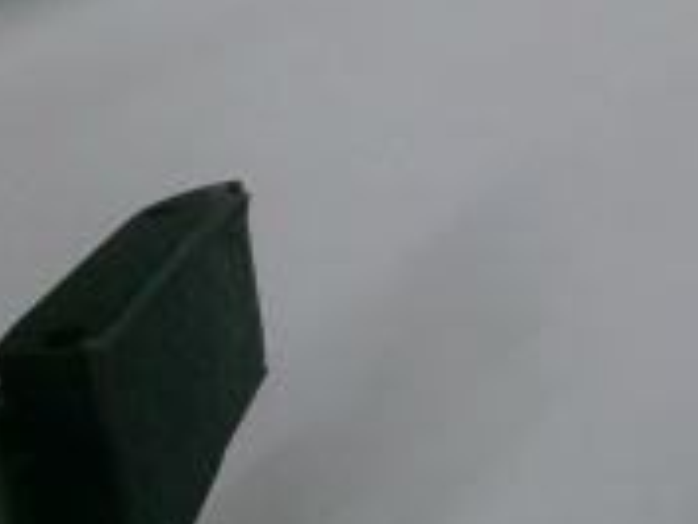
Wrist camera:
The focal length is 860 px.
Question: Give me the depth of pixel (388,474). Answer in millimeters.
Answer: It's about 146 millimeters away.

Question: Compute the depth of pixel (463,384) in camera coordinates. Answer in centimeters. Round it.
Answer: Roughly 16 centimeters from the viewpoint.

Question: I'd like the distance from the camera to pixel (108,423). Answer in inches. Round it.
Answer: About 3 inches from the camera.

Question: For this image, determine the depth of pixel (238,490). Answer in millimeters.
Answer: Looks like 141 millimeters.

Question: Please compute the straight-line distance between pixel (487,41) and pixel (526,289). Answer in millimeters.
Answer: roughly 66 millimeters

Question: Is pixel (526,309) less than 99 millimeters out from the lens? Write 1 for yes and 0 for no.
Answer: 0

